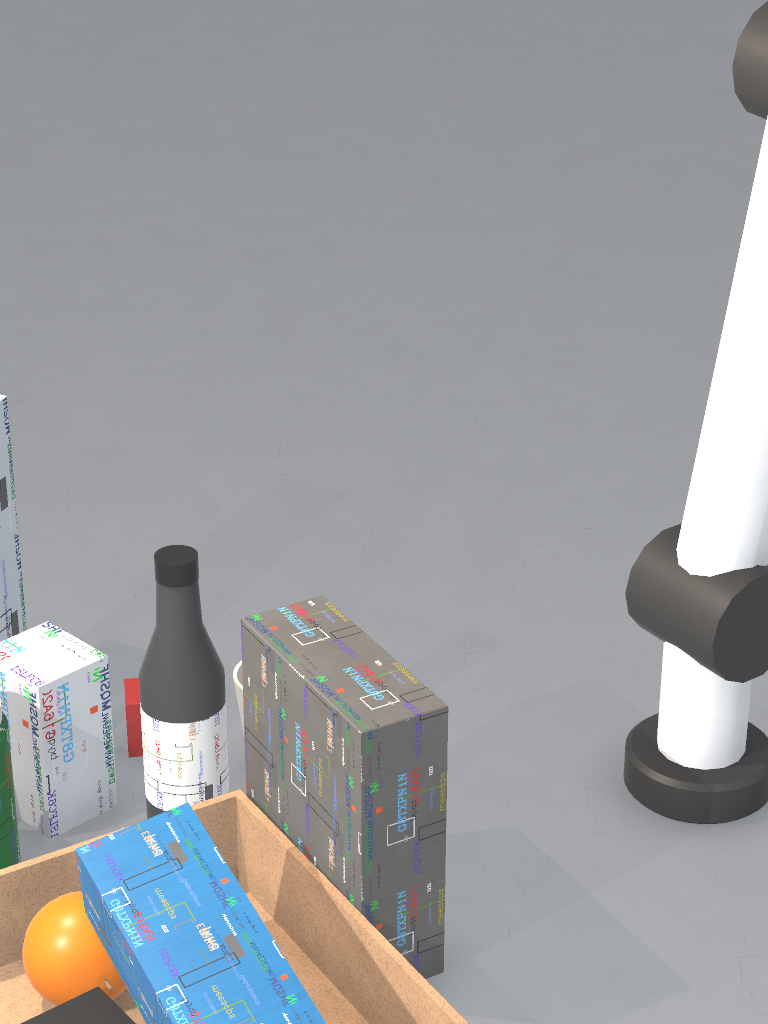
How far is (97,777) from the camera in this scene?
157.8 cm

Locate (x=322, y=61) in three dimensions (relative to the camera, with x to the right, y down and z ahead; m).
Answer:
(-0.098, -0.718, 3.442)

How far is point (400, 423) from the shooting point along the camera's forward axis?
87.02 inches

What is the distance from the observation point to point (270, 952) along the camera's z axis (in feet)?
4.120

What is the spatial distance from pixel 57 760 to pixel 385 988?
0.327 meters

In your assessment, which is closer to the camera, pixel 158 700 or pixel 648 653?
pixel 158 700

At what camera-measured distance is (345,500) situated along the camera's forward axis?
2.054 m

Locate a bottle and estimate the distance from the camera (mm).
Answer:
(181, 693), 1481 mm

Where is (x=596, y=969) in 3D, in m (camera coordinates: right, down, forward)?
(0.141, 0.304, 1.436)

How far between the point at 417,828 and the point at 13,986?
0.290 meters

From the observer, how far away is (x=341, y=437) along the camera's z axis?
2.180m

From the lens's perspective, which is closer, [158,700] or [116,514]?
[158,700]

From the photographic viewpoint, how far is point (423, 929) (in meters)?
1.406

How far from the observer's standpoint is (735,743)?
1.584 metres

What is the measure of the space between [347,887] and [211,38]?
2427mm

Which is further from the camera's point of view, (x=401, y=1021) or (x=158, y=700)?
(x=158, y=700)

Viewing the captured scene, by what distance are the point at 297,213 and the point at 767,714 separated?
50.12 inches

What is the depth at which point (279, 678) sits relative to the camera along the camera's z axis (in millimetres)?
1400
